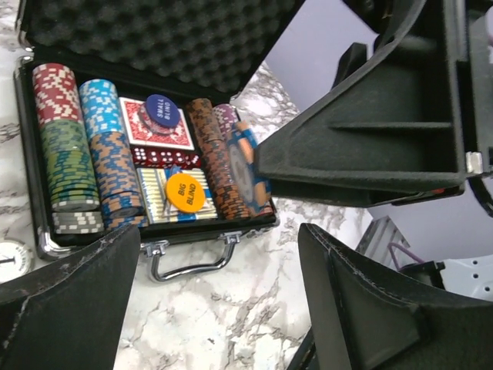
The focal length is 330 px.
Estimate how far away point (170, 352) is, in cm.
32.0
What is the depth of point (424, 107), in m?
0.145
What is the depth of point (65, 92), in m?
0.320
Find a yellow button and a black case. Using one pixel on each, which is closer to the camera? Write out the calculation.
Yellow button: at (184, 190), depth ≈ 37.2 cm
Black case: at (179, 49), depth ≈ 42.0 cm
Comparison: 37.2 < 42.0
Answer: yellow button
